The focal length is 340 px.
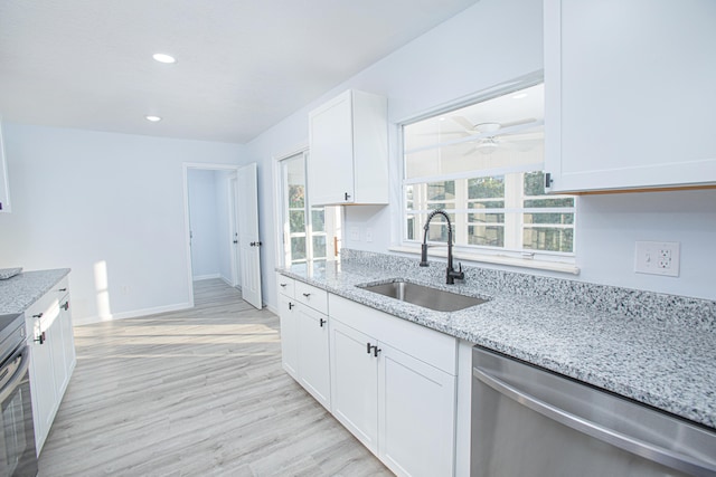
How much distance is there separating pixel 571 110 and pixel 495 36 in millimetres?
834

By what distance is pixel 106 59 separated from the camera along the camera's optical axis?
2.34m

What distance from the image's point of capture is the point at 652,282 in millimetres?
1293

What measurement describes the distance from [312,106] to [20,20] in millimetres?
2095

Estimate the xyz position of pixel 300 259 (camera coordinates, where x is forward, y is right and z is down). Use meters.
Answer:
(4.31, -0.73, 0.27)

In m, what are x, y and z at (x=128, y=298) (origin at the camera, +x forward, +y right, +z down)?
(4.51, -3.05, 0.80)

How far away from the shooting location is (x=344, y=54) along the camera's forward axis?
2.41 metres

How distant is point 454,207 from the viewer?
7.16ft

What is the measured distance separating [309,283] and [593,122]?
1695 mm

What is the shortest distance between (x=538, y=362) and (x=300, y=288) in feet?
5.48

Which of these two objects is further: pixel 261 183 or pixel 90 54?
pixel 261 183

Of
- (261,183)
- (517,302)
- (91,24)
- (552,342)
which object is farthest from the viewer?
(261,183)

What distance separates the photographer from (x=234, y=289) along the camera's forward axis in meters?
5.97

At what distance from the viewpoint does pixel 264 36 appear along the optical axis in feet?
6.95

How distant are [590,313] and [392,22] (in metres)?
1.87

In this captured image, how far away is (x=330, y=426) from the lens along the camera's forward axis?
7.06 feet

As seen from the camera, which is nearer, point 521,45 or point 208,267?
point 521,45

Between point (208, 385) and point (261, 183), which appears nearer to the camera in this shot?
point (208, 385)

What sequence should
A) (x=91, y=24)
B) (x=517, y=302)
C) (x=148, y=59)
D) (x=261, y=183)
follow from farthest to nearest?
1. (x=261, y=183)
2. (x=148, y=59)
3. (x=91, y=24)
4. (x=517, y=302)

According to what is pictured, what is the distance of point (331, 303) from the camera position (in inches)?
80.0

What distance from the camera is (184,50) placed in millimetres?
2256

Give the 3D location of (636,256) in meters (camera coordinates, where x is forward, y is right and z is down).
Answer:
(1.33, 1.09, 0.07)

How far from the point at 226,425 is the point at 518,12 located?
287 centimetres
